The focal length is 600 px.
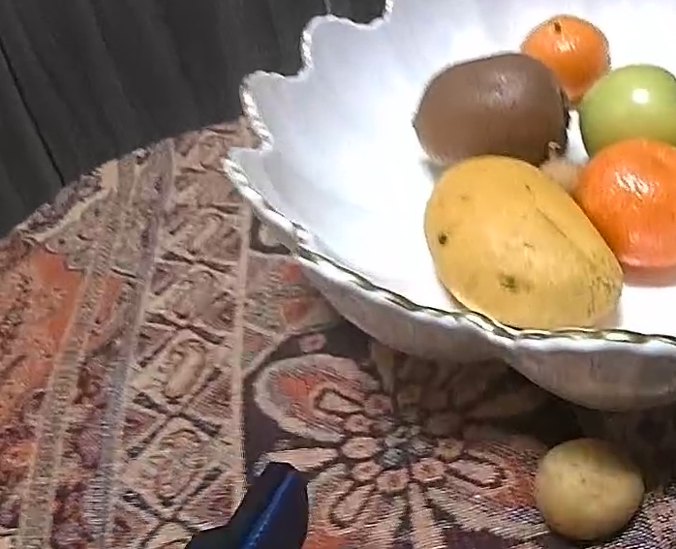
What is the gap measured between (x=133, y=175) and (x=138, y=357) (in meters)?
0.160

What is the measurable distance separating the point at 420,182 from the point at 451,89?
0.045m

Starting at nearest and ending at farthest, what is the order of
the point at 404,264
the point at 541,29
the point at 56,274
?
the point at 404,264 < the point at 541,29 < the point at 56,274

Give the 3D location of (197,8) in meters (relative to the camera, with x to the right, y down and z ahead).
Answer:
(-0.173, -0.295, 0.615)

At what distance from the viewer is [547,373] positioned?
0.112 m

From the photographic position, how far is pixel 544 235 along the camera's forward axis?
0.519ft

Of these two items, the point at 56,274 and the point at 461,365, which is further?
the point at 56,274

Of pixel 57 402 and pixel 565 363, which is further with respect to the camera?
pixel 57 402

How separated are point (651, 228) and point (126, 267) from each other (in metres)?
0.228

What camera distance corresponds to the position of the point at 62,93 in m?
0.665

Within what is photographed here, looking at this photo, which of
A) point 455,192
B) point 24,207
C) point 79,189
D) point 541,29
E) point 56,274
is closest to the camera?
point 455,192

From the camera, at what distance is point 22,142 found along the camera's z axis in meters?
0.699

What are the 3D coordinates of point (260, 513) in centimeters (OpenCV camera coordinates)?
(-1.4, 3.8, 9.2)

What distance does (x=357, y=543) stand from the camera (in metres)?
0.148

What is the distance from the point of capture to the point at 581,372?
0.339 ft

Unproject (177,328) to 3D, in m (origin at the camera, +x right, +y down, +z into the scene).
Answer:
(-0.065, 0.020, 0.233)

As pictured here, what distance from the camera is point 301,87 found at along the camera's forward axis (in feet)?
0.790

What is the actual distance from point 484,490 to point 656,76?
0.160m

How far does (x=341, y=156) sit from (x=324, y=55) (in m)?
0.056

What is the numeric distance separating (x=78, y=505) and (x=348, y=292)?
0.130 m

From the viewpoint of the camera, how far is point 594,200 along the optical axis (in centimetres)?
17.0

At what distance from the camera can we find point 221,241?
268 mm

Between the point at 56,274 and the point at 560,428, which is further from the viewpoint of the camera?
the point at 56,274
